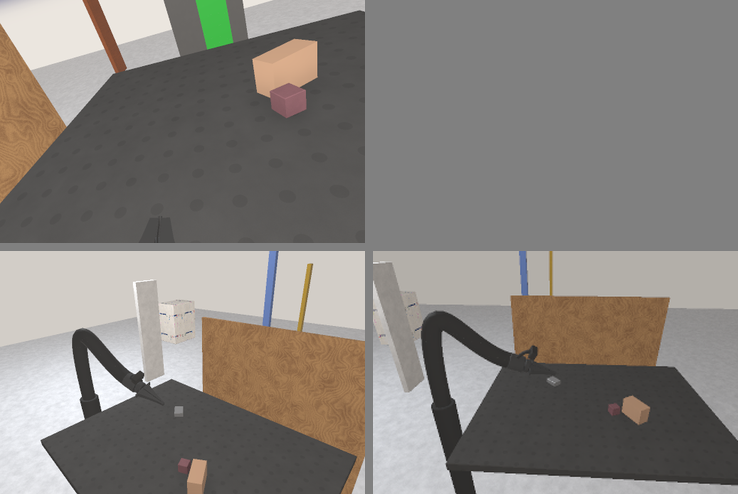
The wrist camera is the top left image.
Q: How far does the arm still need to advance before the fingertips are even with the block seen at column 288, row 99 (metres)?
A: about 0.195 m
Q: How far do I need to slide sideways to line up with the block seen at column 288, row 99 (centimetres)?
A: 15.7 cm to the right
